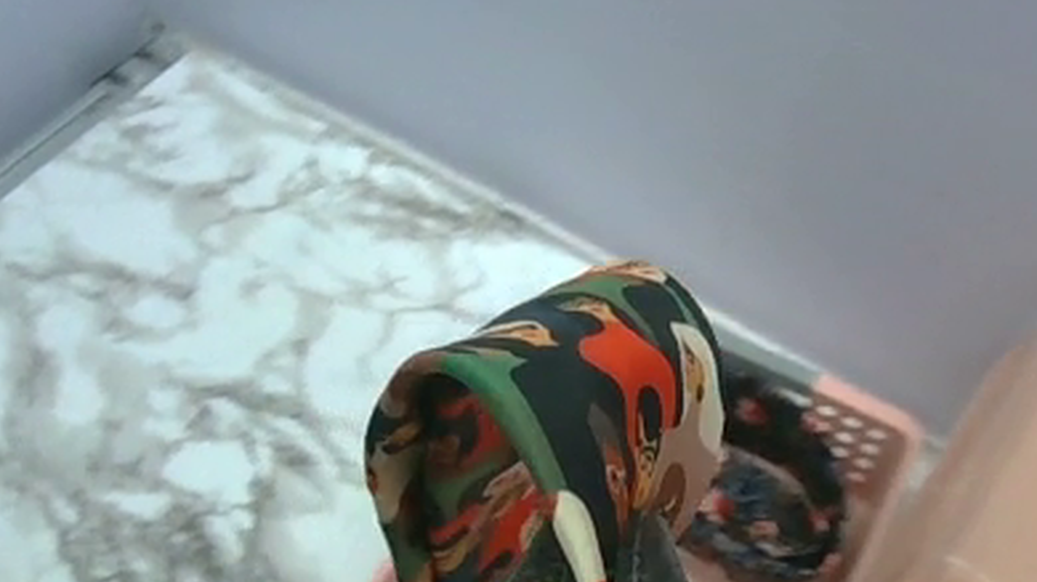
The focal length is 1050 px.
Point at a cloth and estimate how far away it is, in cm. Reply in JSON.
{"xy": [575, 418], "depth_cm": 13.8}
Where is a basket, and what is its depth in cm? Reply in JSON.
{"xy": [876, 439], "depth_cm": 55.8}
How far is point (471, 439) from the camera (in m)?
0.17
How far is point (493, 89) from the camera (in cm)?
64.6
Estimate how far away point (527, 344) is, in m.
0.15
